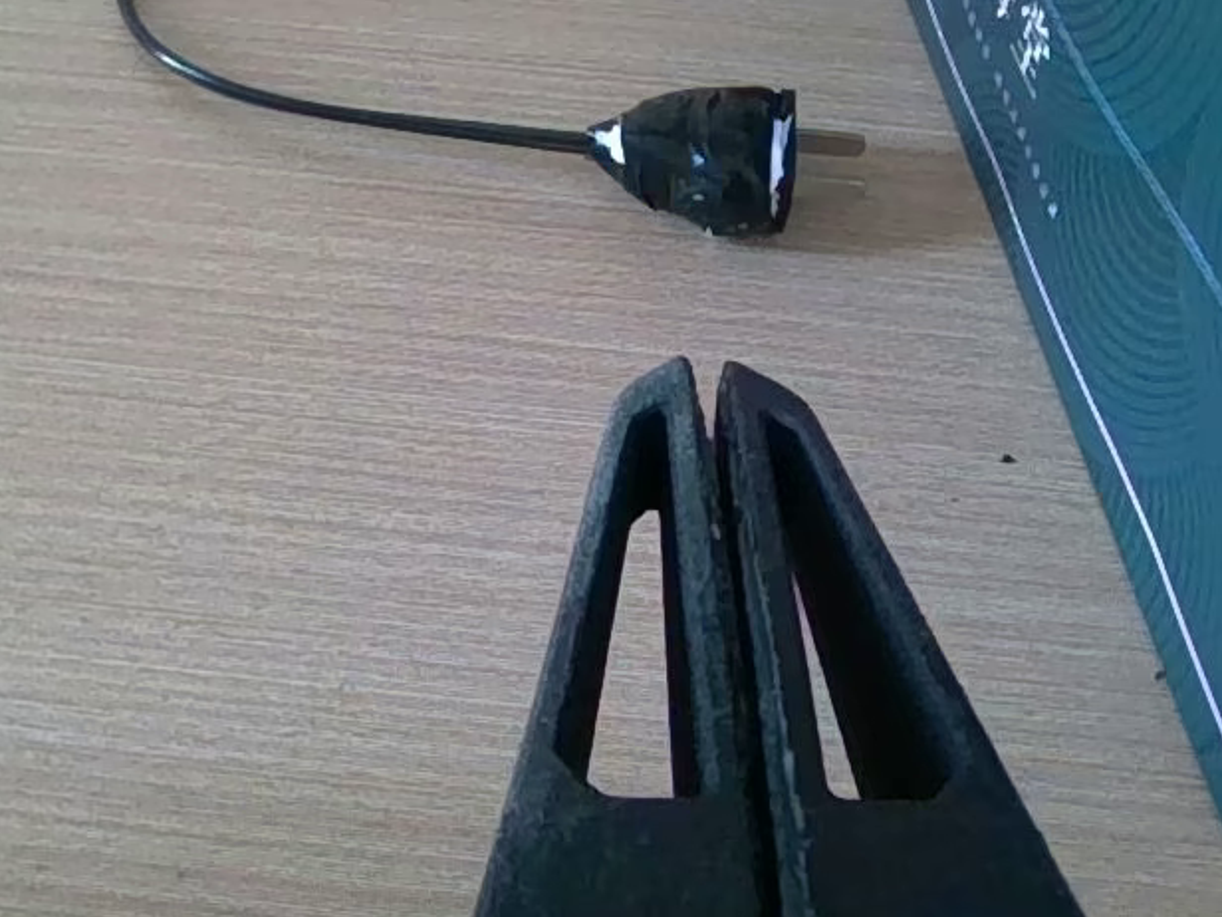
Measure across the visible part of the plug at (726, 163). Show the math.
Real span ≈ 2.9 cm
Opposite edges: (726, 88), (726, 235)
Span in the image = 235 − 88 = 147 px
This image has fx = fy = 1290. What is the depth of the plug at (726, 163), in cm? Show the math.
Distance = focal length × real span / span in the image = 1290 × 2.9 / 147 = 25.4 cm
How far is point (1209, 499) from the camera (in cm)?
20.9
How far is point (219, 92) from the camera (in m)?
0.290
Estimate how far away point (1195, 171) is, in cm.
20.1
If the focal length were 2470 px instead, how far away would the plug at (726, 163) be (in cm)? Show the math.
Distance = focal length × real span / span in the image = 2470 × 2.9 / 147 = 48.7 cm
